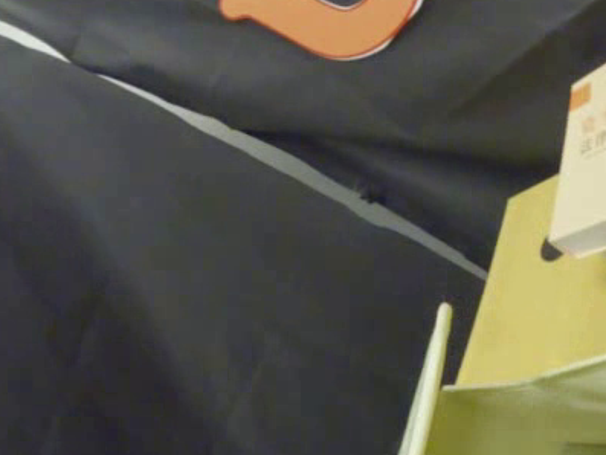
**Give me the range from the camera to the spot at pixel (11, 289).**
It's about 88.9 centimetres away.

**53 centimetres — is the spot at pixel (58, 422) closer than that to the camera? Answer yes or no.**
No

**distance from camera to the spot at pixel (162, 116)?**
About 101.5 centimetres.

